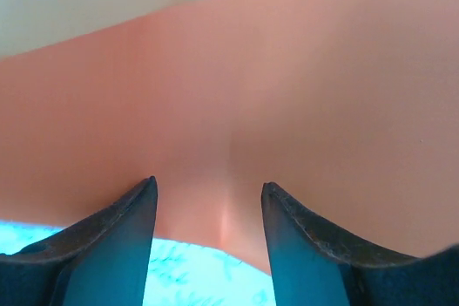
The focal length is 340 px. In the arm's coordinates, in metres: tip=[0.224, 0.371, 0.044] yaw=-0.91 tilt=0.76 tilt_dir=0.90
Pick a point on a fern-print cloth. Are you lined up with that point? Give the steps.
Fern-print cloth: at (207, 302)
Where the gripper would land, going straight down: (223, 172)
Offset right in the picture ≈ -0.010 m
Offset up in the picture ≈ -0.077 m
Picture right, in the arm's axes = (cos(yaw), sin(yaw)) = (cos(-0.91), sin(-0.91)) = (0.614, -0.790)
Picture up, in the arm's axes = (-sin(yaw), cos(yaw)) = (0.790, 0.614)
Move = offset right × picture right + offset up × picture up = -0.010 × (0.614, -0.790) + (-0.077) × (0.790, 0.614) = (-0.067, -0.039) m
Target = tip + move = (0.224, 0.371) + (-0.067, -0.039) = (0.157, 0.332) m
Length of the move = √((-0.067)² + (-0.039)²) = 0.078 m
Lined up (within 0.02 m)? 0.078 ≥ 0.02, so no
